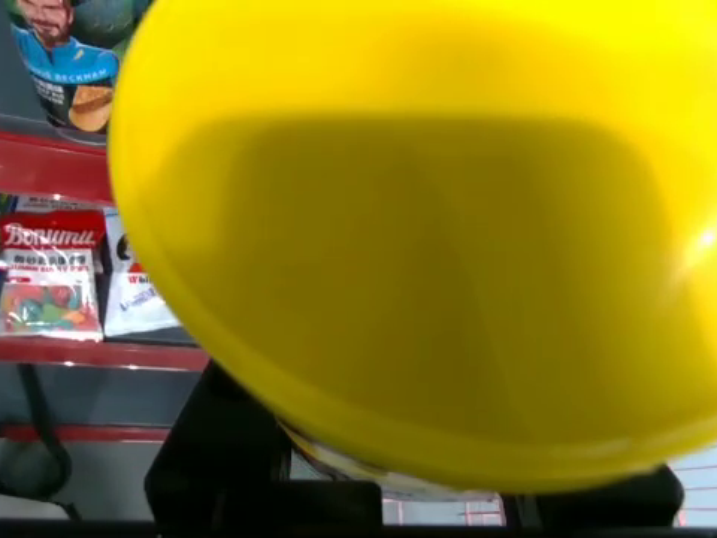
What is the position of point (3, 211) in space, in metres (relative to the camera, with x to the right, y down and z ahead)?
(-0.476, -0.077, 0.638)

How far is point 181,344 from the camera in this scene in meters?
0.674

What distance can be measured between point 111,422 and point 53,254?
18.58 inches

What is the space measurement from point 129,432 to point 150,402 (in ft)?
0.220

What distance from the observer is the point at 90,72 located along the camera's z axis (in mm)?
241

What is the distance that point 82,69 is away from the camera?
23.8 cm

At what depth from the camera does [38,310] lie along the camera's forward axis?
614 mm

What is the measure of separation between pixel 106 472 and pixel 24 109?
0.941m

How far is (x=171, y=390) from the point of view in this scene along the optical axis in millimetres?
1007

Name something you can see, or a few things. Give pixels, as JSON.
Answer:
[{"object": "yellow-lidded can", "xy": [466, 224]}]

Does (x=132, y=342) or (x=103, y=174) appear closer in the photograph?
(x=103, y=174)

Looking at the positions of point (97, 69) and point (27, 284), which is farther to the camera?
point (27, 284)

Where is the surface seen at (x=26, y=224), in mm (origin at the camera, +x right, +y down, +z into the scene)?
(-438, -58, 628)

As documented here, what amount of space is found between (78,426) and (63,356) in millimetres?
385

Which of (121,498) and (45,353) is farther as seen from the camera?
(121,498)

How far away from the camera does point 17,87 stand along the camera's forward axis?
29.2 cm

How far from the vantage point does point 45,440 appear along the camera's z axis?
904 mm

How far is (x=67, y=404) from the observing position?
941mm
